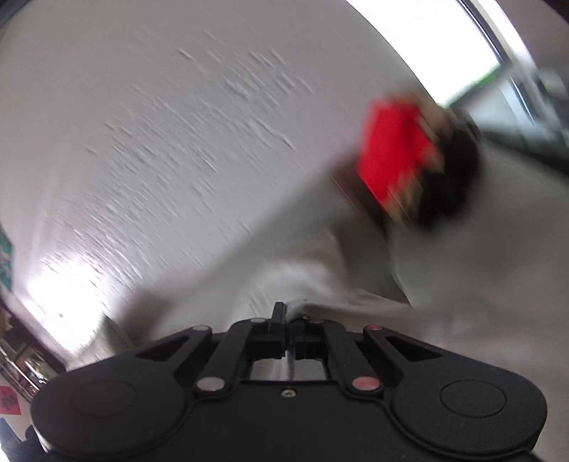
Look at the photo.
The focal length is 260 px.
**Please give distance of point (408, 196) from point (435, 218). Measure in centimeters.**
5.9 cm

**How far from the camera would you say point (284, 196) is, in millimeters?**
659 mm

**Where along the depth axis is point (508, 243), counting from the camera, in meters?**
0.246 m

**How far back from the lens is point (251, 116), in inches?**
22.6 in

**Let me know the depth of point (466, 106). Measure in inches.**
23.7 in

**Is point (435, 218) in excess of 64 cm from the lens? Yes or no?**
no

